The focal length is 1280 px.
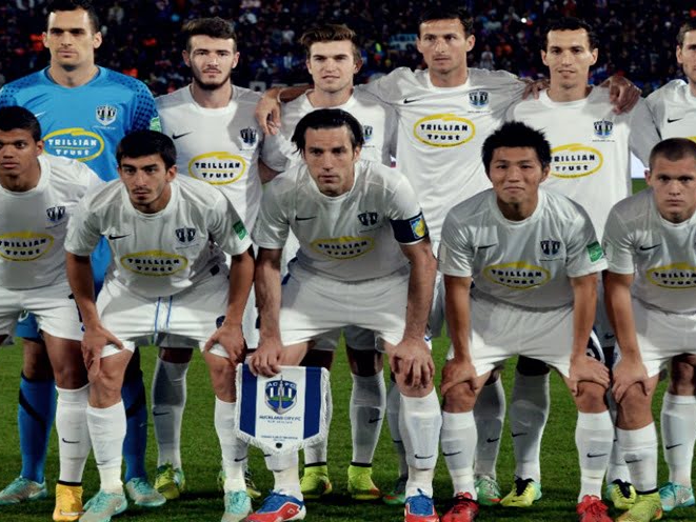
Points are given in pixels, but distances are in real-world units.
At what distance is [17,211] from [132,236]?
1.74 feet

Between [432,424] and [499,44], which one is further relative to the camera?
[499,44]

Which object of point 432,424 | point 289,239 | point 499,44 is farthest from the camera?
point 499,44

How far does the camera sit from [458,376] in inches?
201

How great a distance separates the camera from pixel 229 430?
5.23 metres

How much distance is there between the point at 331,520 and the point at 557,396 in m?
2.70

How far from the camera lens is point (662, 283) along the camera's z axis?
16.8 feet

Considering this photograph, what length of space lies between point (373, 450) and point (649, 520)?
1.31 metres

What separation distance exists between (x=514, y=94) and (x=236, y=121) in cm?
133

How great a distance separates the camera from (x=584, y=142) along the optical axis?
5727 millimetres

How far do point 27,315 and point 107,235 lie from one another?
64cm

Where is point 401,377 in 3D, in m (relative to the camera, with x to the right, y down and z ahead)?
(0.22, 0.47, 5.13)

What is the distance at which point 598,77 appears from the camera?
24.2 meters

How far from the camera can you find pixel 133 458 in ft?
18.6

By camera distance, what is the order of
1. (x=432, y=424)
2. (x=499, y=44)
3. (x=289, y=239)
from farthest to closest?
(x=499, y=44), (x=289, y=239), (x=432, y=424)

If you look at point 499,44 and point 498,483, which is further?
point 499,44

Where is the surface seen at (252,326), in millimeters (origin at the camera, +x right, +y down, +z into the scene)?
(-448, 308, 5984)

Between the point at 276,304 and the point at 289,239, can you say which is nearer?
the point at 276,304

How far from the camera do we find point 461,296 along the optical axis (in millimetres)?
5080

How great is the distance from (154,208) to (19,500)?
1.49 m

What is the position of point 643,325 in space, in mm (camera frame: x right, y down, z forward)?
(1204, 264, 5178)

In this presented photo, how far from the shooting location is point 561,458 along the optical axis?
6.30 metres

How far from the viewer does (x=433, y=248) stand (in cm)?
578
